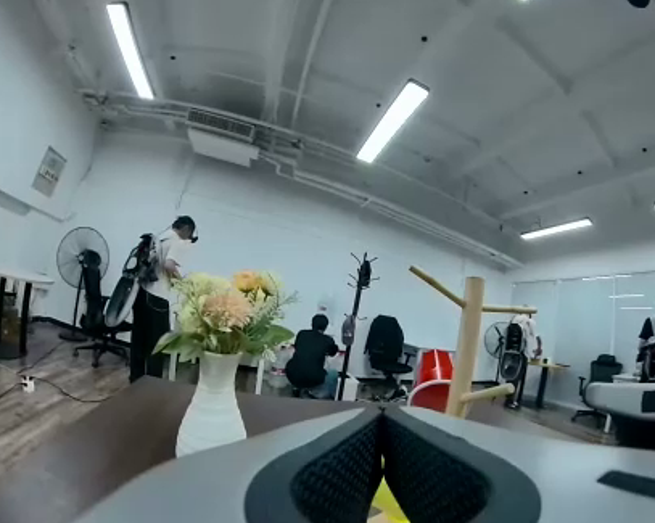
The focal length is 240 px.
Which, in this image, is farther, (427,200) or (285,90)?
(427,200)

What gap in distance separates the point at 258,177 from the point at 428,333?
3.676 metres

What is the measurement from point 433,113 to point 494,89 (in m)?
0.810

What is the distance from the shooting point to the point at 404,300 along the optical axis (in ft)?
12.340

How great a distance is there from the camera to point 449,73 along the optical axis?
2.097 meters

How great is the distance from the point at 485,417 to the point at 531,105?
3316 mm

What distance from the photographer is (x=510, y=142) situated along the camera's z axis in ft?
8.007

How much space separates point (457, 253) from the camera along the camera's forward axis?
4.243 meters

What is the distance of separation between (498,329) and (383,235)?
3.004 meters

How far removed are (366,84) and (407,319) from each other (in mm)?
3348

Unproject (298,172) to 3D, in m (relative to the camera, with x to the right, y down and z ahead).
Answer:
(-0.398, -1.163, 3.196)

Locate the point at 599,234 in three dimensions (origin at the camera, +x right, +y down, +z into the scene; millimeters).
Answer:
(4786, -655, 2734)

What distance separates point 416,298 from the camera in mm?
3821

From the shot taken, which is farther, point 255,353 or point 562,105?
point 562,105

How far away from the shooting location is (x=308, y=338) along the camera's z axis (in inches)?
96.33

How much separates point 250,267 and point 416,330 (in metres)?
2.726

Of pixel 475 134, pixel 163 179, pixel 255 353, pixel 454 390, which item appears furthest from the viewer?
pixel 163 179

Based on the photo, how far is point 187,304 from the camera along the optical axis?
28.4cm

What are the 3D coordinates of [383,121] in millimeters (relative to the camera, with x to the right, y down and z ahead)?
(466, -1287, 2043)

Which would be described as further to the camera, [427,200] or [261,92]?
[427,200]

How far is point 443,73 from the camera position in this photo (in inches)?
83.50

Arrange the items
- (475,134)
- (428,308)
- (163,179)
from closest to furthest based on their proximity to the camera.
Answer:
(475,134)
(163,179)
(428,308)

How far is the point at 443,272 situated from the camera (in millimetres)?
4066
